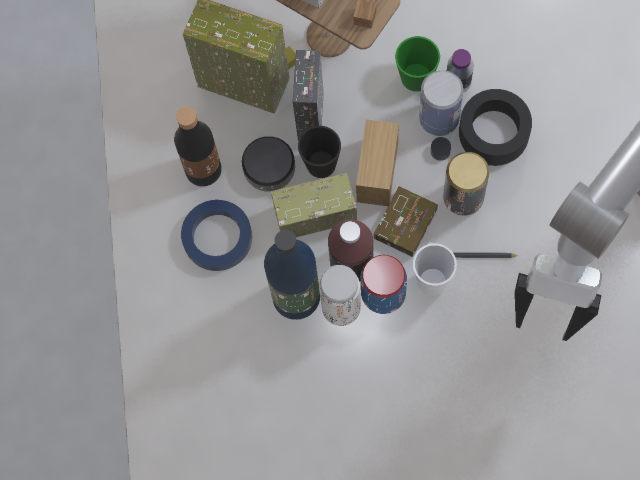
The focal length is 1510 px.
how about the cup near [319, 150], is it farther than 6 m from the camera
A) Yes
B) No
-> B
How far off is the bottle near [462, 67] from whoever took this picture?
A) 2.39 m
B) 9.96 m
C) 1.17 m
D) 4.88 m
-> A
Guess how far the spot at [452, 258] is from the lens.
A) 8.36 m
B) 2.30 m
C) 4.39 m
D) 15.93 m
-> B
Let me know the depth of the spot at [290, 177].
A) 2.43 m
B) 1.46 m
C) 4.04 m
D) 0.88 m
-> A
